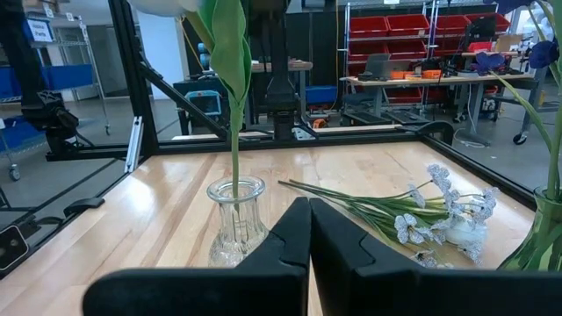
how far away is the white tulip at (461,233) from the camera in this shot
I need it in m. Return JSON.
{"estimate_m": 0.333}
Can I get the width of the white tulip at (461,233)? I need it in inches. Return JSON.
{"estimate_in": 1.0}
